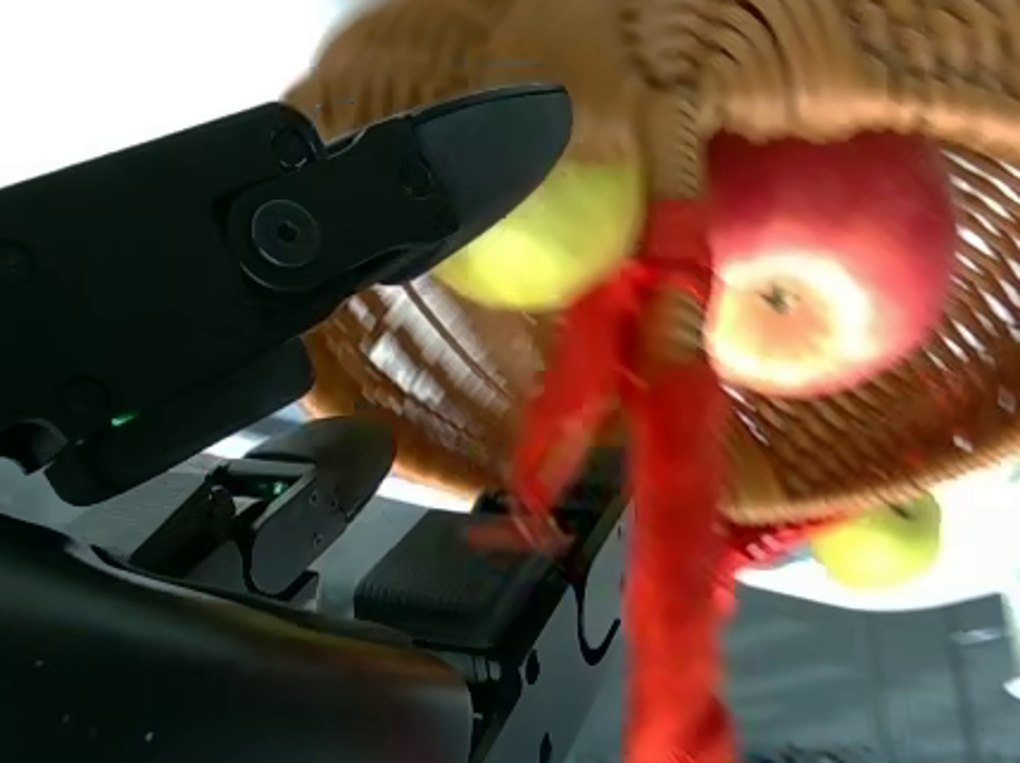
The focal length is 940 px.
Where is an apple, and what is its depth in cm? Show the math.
Position in the image: (878, 550)
Edges: (824, 567), (939, 529)
Size in the image = √((939 − 824)² + (567 − 529)²) = 121 px
Physical size ≈ 5.0 cm
Distance = focal length × physical size ÷ size in the image = 940 × 5.0 ÷ 121 = 38.8 cm
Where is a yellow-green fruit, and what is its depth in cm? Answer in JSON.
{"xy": [576, 224], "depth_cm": 14.7}
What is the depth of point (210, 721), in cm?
6.4
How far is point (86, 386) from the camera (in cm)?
7.8
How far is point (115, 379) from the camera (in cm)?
7.9
